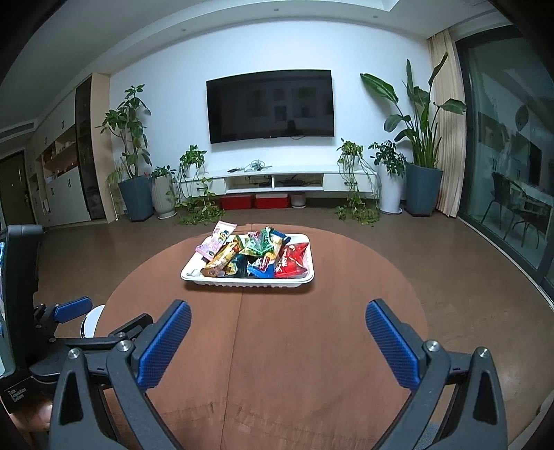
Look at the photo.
Between point (343, 337) and the tray at (248, 281), the one that lies farther from the camera is the tray at (248, 281).
The estimated depth of point (357, 82) from the camera is 1.69 m.
Of point (386, 393) and the red packet at (293, 265), the shallower in depth is point (386, 393).
In camera coordinates, point (194, 117) has a depth of 1.97 m.
Along the camera's viewing axis, point (292, 62) is 1.65 m out.
From where the picture was taken, point (213, 204) is about 2.04 m away.
